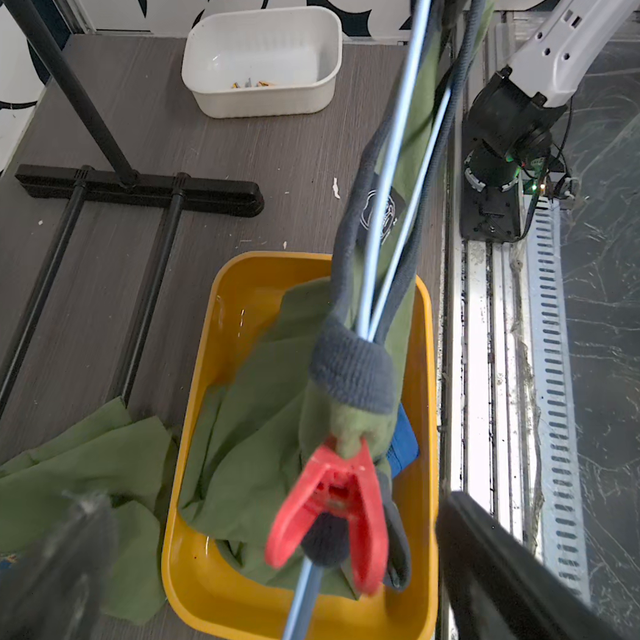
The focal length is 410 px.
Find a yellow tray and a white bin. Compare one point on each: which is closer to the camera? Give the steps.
Yellow tray: at (380, 628), depth ≈ 38.2 cm
White bin: at (274, 46), depth ≈ 70.7 cm
Depths: 38.2 < 70.7
Closer to the camera: yellow tray
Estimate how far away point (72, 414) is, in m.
0.516
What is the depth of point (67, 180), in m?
0.617
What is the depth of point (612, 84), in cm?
59.8
